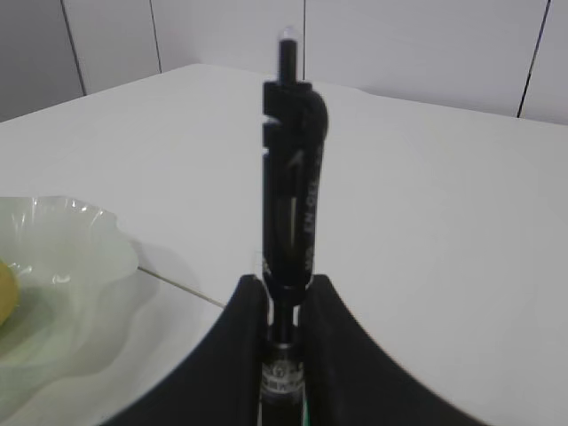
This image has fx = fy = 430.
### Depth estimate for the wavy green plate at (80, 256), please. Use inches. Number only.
14

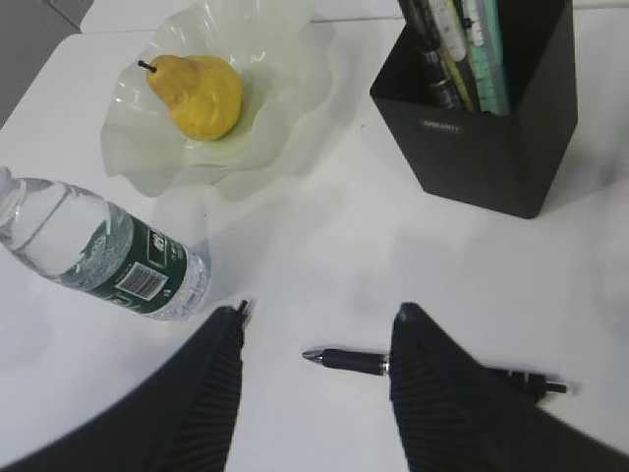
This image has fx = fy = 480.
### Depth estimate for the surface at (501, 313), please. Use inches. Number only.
11

